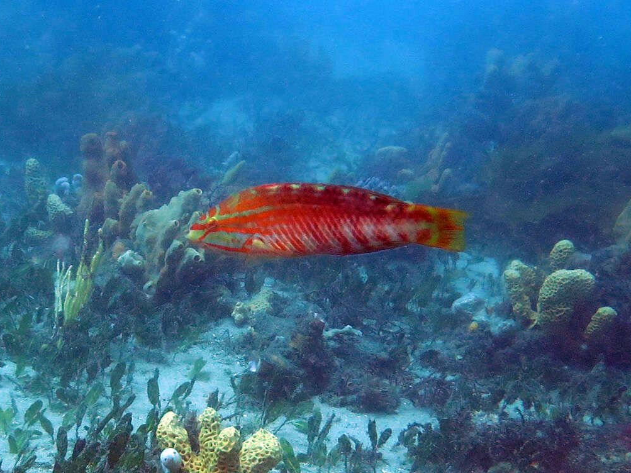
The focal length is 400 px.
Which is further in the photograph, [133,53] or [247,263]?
[133,53]

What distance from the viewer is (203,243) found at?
5.42 feet

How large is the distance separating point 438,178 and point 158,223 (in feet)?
28.3

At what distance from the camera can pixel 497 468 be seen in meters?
3.57

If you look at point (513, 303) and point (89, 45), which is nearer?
point (513, 303)

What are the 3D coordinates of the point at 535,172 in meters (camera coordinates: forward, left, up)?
(10.31, -5.66, 1.64)

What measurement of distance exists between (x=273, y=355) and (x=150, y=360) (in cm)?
145

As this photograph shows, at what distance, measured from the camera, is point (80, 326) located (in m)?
4.38

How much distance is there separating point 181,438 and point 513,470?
293cm

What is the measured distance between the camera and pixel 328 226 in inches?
59.8

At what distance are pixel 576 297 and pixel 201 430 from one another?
4.97 metres

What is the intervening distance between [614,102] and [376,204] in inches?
988

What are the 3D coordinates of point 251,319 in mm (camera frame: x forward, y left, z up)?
(5476, 881, -1145)

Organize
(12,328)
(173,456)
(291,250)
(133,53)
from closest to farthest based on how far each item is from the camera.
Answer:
(291,250) → (173,456) → (12,328) → (133,53)

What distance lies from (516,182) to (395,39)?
193 ft

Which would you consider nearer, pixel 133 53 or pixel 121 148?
pixel 121 148

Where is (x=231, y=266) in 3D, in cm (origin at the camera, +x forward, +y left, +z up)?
(594, 125, -45)

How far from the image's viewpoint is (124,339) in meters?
4.68

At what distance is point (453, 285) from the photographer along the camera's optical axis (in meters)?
7.87

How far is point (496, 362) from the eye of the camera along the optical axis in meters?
5.37

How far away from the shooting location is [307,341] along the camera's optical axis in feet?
15.2

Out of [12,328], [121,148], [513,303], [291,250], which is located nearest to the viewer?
[291,250]

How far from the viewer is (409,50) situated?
166ft
